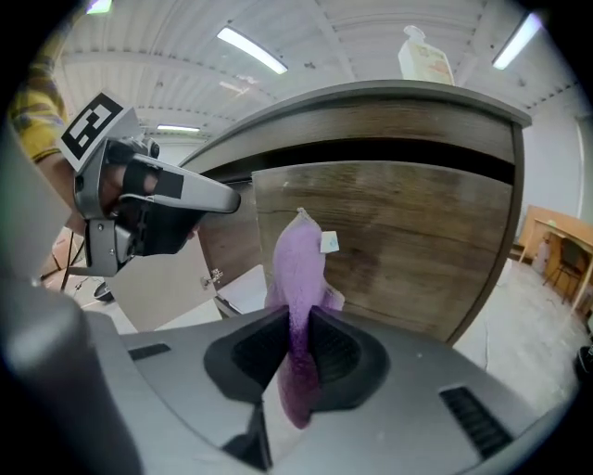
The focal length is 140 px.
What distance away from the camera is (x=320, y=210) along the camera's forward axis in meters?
0.183

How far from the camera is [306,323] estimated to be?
0.096 metres

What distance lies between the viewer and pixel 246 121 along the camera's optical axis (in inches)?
7.17

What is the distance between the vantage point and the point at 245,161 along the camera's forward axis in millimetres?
223

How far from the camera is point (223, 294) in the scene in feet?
1.839

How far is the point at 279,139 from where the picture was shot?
6.87 inches

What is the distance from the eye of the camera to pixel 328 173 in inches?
6.36

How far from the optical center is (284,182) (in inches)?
7.75

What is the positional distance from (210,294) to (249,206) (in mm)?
455

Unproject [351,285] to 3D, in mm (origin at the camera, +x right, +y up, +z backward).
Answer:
(75, -70, -192)

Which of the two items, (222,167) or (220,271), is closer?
(222,167)

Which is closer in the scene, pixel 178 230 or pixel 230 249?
pixel 178 230

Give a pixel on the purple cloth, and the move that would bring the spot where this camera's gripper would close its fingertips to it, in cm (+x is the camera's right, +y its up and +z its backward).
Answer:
(298, 264), offset (0.6, 3.2, 0.1)

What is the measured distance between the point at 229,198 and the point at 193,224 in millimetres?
56

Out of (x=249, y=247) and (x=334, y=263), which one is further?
(x=249, y=247)

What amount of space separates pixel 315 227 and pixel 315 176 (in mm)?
90

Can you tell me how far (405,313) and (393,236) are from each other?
0.391ft

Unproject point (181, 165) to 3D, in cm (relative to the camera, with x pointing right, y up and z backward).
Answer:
(-40.5, 24.4, -36.1)
